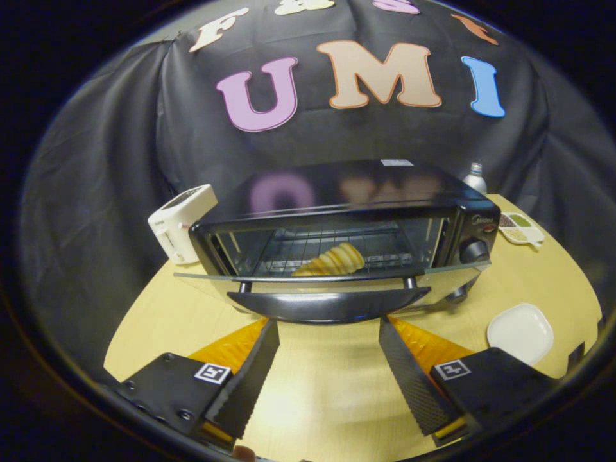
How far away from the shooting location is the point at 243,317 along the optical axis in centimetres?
31.0

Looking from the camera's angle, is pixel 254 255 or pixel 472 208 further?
pixel 254 255

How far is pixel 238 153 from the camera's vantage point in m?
0.662

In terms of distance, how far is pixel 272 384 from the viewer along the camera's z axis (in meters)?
0.199

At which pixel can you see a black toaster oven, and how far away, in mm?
[360, 192], 214 mm

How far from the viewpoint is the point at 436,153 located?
0.548 meters

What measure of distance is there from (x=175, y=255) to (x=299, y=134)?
0.533m

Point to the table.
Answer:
[328, 397]

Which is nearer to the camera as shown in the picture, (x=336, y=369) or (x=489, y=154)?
(x=336, y=369)

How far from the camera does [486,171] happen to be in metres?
0.529

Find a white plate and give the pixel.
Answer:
(520,332)

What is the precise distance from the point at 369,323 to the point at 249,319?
7.44 inches

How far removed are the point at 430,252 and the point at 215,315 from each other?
0.360m

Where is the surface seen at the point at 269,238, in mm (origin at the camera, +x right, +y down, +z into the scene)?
(-70, 15, 378)

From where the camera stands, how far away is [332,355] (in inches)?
9.10

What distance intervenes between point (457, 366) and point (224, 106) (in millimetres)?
832

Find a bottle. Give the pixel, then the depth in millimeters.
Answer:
(475, 176), 338 millimeters

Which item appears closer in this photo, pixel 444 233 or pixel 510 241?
pixel 444 233

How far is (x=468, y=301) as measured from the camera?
9.79 inches

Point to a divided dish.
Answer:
(519, 228)

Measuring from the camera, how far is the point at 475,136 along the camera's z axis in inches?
18.42

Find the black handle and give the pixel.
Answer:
[328,303]

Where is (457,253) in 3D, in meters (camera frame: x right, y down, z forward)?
(0.163, 0.027, 0.187)
